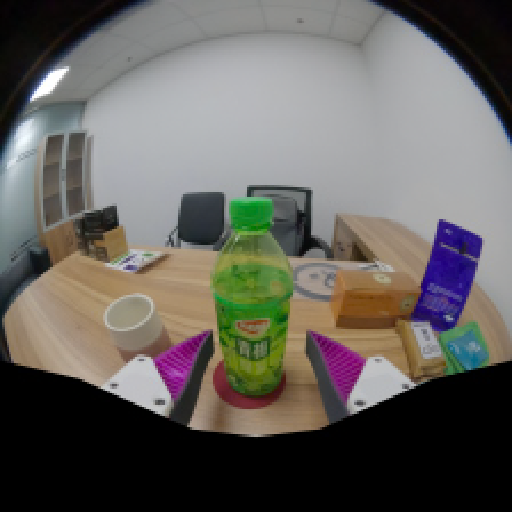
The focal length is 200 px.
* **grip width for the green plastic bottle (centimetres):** 5.3
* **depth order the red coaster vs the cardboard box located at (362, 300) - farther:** cardboard box
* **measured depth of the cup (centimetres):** 17.9
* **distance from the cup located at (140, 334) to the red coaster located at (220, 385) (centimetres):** 10.9
